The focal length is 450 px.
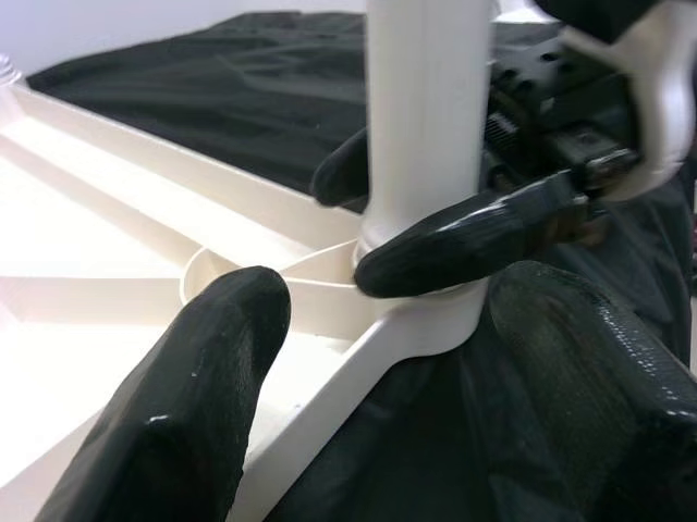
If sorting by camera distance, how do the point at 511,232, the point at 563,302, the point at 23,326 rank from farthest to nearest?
the point at 23,326, the point at 511,232, the point at 563,302

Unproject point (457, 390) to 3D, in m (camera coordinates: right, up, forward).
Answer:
(0.043, -0.052, 0.177)

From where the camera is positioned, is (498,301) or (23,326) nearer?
(498,301)

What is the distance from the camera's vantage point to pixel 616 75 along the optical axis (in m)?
0.139

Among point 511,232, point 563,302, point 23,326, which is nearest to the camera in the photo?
point 563,302

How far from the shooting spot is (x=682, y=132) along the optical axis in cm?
14.0

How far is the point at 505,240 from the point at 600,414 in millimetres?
68

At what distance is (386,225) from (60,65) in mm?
493

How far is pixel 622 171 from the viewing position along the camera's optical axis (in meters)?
0.140

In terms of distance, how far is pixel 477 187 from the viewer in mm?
150

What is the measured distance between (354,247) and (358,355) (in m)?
0.059

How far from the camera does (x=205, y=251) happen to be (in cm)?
21.4

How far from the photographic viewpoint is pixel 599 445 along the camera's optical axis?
0.063m

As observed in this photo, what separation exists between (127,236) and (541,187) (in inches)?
9.04

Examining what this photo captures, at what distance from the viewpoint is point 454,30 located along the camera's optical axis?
0.114m

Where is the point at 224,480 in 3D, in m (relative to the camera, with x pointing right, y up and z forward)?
(-0.019, -0.033, 0.067)

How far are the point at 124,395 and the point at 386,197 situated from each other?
0.104 m

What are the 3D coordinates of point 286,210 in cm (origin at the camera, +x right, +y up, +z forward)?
(-3.4, 2.7, 23.1)

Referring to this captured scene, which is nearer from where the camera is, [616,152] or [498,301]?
[498,301]

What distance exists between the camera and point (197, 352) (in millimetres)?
63

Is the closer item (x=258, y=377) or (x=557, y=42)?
(x=258, y=377)

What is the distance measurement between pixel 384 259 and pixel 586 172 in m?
0.067

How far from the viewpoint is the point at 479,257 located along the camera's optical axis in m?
0.125
